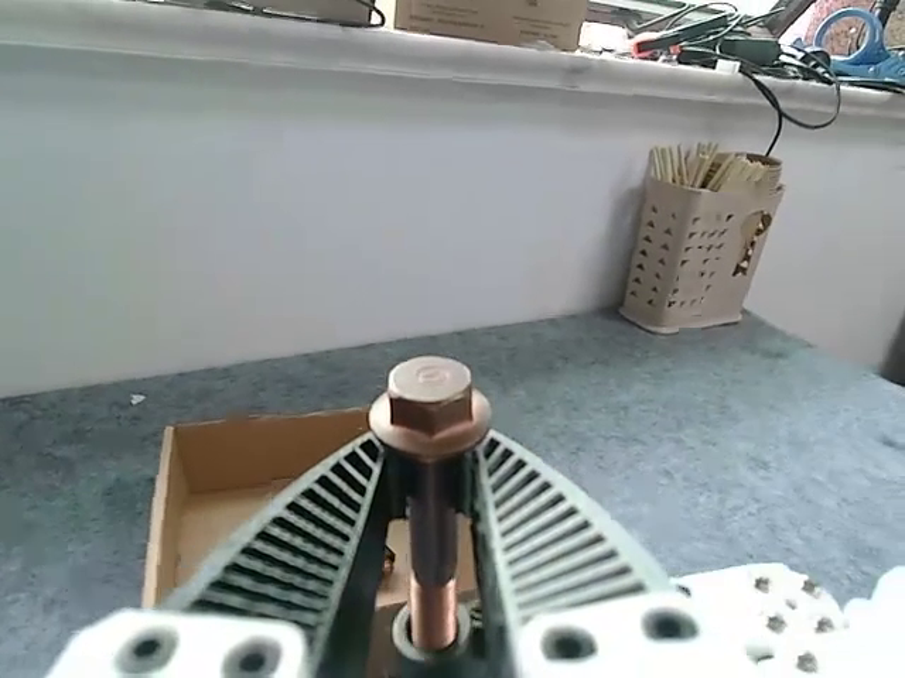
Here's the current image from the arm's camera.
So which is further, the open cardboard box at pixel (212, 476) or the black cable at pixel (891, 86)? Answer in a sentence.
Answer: I think the black cable.
